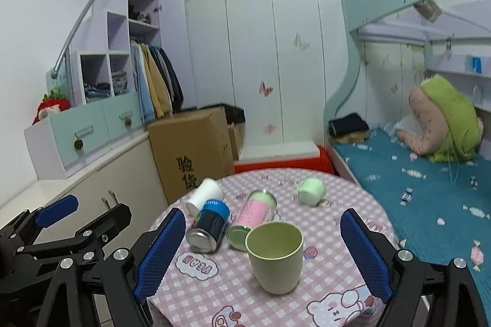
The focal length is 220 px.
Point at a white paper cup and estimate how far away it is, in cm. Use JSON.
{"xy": [209, 189], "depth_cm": 52.7}
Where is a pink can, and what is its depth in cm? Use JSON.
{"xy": [258, 210], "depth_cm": 41.6}
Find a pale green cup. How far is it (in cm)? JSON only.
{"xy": [274, 245], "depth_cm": 31.7}
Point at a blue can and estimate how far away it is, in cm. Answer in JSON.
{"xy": [205, 234], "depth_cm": 37.3}
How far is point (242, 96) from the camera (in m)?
1.834
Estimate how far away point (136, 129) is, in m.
1.249
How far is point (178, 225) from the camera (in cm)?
10.6
